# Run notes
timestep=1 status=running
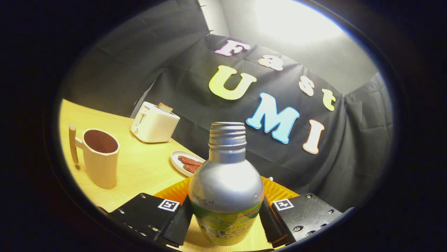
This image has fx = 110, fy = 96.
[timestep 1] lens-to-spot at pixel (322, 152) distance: 67.4cm
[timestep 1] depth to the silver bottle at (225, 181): 7.2cm
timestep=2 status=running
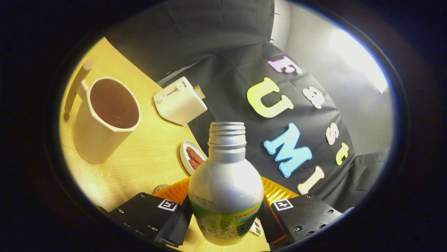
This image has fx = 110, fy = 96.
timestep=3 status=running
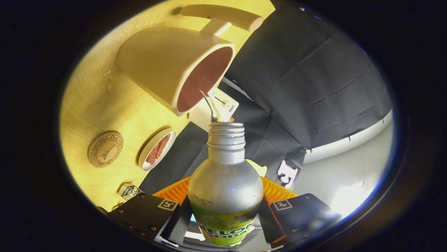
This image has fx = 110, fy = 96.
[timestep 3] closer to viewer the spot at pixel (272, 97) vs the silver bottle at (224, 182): the silver bottle at (224, 182)
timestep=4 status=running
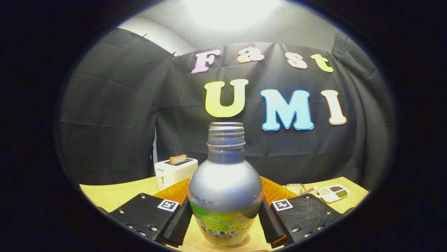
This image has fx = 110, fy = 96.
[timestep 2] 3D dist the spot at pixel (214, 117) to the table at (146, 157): 53.5cm
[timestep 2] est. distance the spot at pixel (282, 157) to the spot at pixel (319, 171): 41.3cm
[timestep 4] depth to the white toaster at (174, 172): 36.3cm
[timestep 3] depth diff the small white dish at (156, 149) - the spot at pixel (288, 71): -28.6cm
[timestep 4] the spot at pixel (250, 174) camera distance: 8.2cm
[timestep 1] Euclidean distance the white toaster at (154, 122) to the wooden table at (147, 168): 20.0cm
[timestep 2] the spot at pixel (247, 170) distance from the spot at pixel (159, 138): 30.2cm
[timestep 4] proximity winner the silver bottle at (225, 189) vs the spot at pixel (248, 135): the silver bottle at (225, 189)
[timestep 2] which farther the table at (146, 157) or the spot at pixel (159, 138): the spot at pixel (159, 138)
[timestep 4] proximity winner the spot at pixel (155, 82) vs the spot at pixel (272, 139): the spot at pixel (272, 139)
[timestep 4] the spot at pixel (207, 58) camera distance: 81.8cm
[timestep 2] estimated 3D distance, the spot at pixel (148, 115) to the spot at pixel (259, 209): 37.7cm
